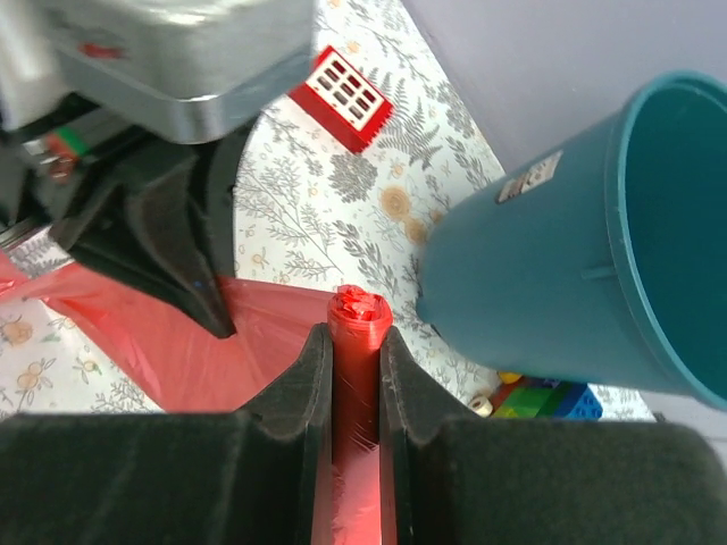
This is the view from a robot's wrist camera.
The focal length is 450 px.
Q1. Figure out whether the surface at (679, 328) or the surface at (425, 343) is nearer the camera. Reply in plain English.
A1. For the surface at (425, 343) versus the surface at (679, 328), closer to the camera is the surface at (679, 328).

Q2. Figure out whether the surface at (684, 95) or the surface at (289, 267) is nearer the camera. Reply in plain English.
A2. For the surface at (289, 267) versus the surface at (684, 95), closer to the camera is the surface at (684, 95).

Q3. Figure out whether the surface at (402, 225) or the surface at (24, 92) is nearer the camera. Reply in plain English.
A3. For the surface at (24, 92) versus the surface at (402, 225), closer to the camera is the surface at (24, 92).

